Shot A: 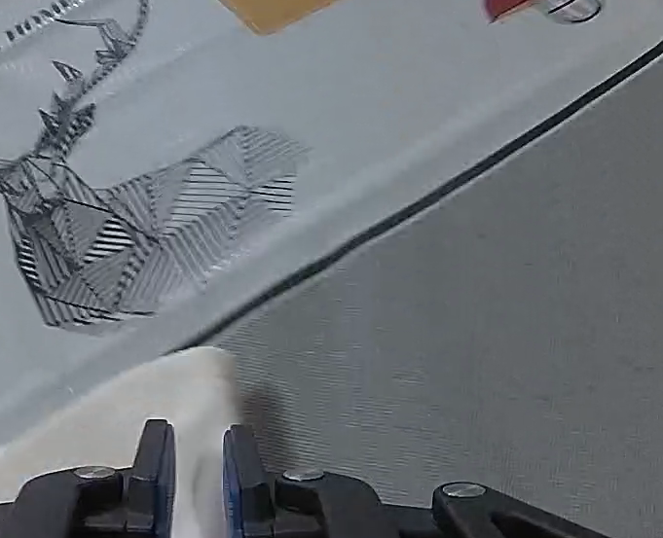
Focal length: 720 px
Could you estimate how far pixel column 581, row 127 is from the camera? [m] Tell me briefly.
Pixel column 581, row 127 is at a depth of 0.264m.
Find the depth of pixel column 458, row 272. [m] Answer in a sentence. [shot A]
From where the picture was taken, pixel column 458, row 272 is about 0.238m away.
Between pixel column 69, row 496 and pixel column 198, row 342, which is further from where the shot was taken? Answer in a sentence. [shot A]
Of pixel column 198, row 342 and pixel column 69, row 496, the camera is farther from pixel column 198, row 342.
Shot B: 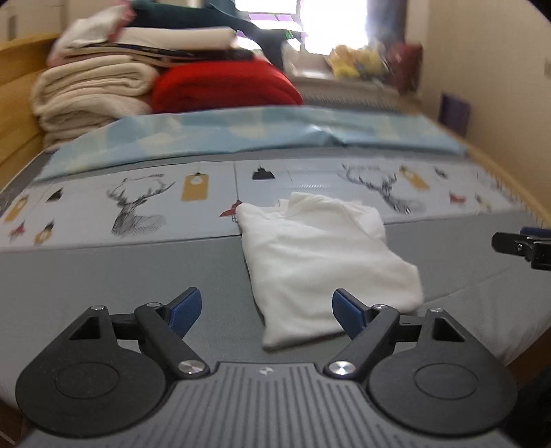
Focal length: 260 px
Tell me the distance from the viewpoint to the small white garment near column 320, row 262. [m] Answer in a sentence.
The camera is separated from the small white garment near column 320, row 262 by 0.345m.
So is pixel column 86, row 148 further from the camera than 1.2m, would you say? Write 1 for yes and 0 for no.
0
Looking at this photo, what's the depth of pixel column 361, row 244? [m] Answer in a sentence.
Looking through the camera, pixel column 361, row 244 is about 0.372m away.
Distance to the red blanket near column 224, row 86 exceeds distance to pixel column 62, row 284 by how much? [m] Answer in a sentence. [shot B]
Seen from the camera, the red blanket near column 224, row 86 lies further off than pixel column 62, row 284 by about 0.450m.
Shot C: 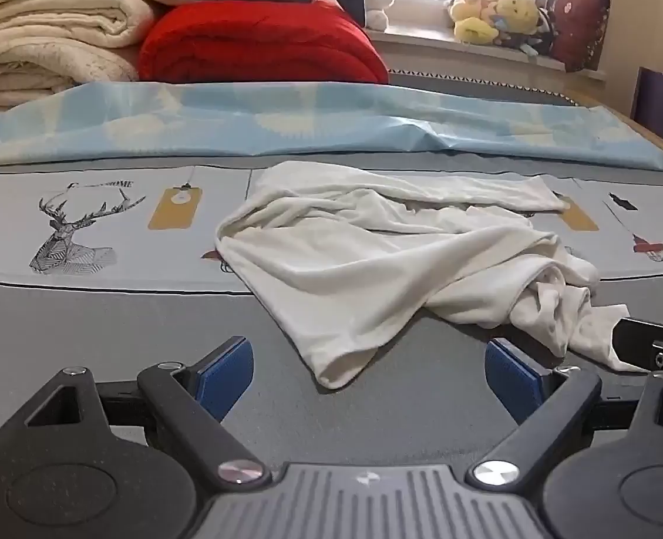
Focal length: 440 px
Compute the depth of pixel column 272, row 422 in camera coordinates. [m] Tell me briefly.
The depth at pixel column 272, row 422 is 0.317m.
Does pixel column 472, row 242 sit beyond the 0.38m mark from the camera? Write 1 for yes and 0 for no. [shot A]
0
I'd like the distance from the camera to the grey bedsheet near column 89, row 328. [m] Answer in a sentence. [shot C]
In camera coordinates, the grey bedsheet near column 89, row 328 has a depth of 0.378m.
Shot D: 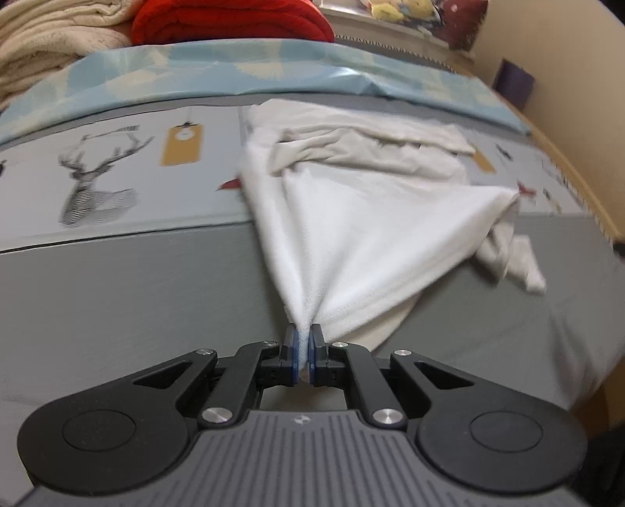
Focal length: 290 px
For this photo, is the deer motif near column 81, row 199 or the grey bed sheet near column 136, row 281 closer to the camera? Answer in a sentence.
Of the deer motif near column 81, row 199 and the grey bed sheet near column 136, row 281, the shallower in depth is the grey bed sheet.
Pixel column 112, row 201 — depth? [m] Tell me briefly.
The depth at pixel column 112, row 201 is 0.319m.
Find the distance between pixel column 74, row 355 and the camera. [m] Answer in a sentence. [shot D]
The range from the camera to pixel column 74, row 355 is 0.207m.
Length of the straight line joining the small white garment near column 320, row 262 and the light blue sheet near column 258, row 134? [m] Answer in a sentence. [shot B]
The small white garment near column 320, row 262 and the light blue sheet near column 258, row 134 sit about 0.562m from each other.
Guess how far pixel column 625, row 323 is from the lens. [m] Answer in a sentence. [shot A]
Along the camera's viewing axis, pixel column 625, row 323 is 0.219m out.
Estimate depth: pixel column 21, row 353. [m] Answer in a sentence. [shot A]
The z-distance from the camera to pixel column 21, row 353 is 0.248m.
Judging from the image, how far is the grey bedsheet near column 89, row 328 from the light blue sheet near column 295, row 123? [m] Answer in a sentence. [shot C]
Between the grey bedsheet near column 89, row 328 and the light blue sheet near column 295, row 123, the distance is 0.562m.
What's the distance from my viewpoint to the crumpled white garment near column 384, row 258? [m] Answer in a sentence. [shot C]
The z-distance from the camera to the crumpled white garment near column 384, row 258 is 0.419m.
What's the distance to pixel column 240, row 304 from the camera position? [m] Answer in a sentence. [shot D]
The distance from the camera to pixel column 240, row 304 is 0.274m.
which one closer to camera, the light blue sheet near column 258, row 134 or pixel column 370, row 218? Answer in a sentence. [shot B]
Comparing the light blue sheet near column 258, row 134 with pixel column 370, row 218, the nearer to the camera is pixel column 370, row 218.
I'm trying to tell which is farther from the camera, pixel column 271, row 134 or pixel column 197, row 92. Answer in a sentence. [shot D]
As for pixel column 271, row 134 and pixel column 197, row 92, the farther away is pixel column 197, row 92.
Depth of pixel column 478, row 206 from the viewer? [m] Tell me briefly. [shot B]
The depth at pixel column 478, row 206 is 0.561m.
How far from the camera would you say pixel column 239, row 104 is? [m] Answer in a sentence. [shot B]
As far as I can tell, pixel column 239, row 104 is 0.839m from the camera.
